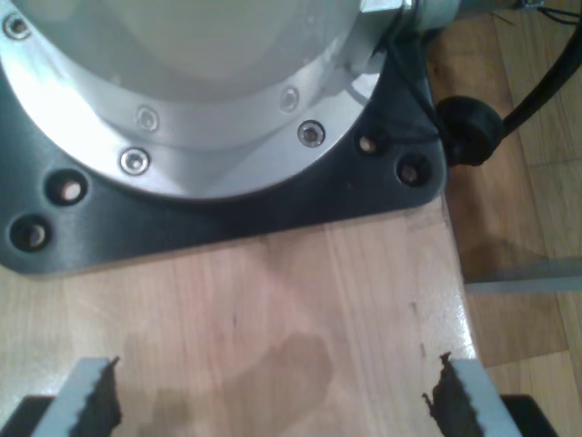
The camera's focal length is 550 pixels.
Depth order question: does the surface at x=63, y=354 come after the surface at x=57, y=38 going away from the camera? yes
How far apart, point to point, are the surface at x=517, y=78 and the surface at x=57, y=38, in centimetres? 111.2 cm
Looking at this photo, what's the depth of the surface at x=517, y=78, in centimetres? 106.3 cm
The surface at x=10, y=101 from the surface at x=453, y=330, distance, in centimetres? 15.5 cm
